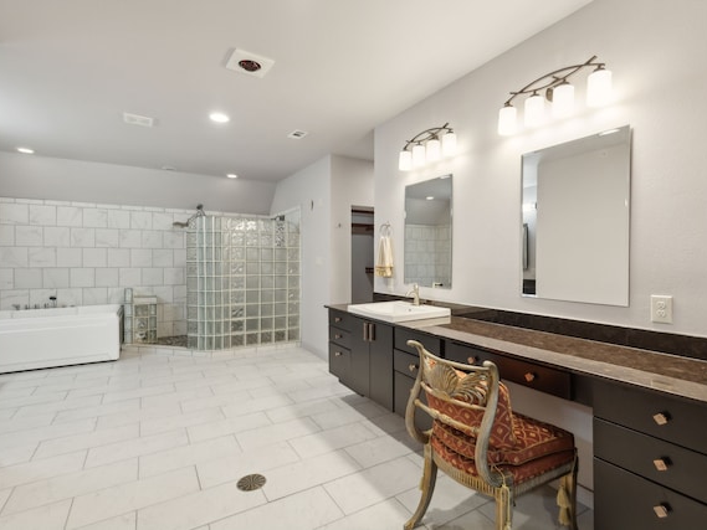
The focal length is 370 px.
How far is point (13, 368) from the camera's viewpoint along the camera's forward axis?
12.8 ft

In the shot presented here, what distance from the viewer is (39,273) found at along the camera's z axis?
4.89 meters

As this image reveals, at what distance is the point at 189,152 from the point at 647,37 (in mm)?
4133

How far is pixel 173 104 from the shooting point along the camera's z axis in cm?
299

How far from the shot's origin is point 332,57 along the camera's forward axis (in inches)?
90.1

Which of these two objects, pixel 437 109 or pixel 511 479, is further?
pixel 437 109

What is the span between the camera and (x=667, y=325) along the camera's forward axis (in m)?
1.50

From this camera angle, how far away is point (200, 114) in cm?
318

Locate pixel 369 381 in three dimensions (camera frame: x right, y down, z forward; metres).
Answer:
(0.12, 0.85, 2.69)

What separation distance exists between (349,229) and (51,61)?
2902 mm

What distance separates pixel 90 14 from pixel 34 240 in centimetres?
414

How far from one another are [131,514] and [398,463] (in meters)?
1.36

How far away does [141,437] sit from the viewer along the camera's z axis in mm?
2538

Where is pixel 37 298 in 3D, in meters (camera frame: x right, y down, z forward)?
(-4.05, 0.43, 4.88)

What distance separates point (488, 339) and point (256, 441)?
165 cm

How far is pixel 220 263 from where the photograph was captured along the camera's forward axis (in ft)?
15.4

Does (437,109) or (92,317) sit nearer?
(437,109)

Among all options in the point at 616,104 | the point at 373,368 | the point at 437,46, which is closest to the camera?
the point at 616,104

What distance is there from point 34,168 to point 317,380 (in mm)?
4285

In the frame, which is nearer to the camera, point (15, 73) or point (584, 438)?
point (584, 438)

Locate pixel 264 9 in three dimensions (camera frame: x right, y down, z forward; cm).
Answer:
(-45, -128, 187)

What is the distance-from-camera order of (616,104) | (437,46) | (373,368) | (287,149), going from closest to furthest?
(616,104)
(437,46)
(373,368)
(287,149)

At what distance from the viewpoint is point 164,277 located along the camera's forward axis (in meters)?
5.57
